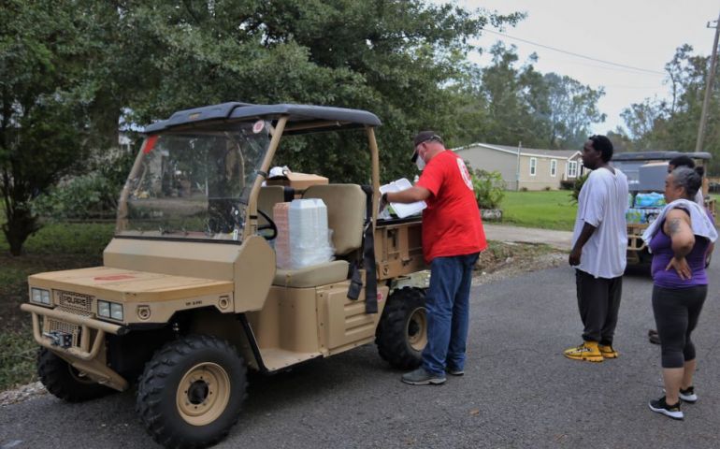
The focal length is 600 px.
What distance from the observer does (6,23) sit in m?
7.67

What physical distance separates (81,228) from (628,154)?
38.2 feet

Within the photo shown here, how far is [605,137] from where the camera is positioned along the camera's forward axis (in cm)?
554

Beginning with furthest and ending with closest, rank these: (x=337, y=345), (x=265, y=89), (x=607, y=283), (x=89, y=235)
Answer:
(x=89, y=235), (x=265, y=89), (x=607, y=283), (x=337, y=345)

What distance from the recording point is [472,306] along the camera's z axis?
784 centimetres

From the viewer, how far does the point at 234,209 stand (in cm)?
412

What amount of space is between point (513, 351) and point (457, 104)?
25.9 feet

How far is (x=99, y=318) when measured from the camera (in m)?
3.52

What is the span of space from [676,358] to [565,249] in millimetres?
9601

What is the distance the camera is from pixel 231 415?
3.78 meters

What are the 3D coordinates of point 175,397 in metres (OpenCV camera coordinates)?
(-1.06, 0.99, 3.47)

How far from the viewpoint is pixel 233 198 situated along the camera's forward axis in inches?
165

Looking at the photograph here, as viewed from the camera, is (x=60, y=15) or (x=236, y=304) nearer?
(x=236, y=304)

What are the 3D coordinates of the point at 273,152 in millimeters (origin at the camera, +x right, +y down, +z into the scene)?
(-591, -489, 4133)

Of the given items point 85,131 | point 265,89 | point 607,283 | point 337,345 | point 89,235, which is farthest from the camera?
point 89,235

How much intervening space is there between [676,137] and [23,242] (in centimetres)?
5400

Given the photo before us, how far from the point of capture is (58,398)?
14.5 feet

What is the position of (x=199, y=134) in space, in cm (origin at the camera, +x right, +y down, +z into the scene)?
(-122, -69, 461)

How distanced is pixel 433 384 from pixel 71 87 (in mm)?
6629

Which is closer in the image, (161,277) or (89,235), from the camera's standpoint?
(161,277)

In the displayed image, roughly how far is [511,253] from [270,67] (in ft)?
23.6

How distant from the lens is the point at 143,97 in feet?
27.2

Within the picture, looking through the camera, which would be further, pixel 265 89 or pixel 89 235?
pixel 89 235
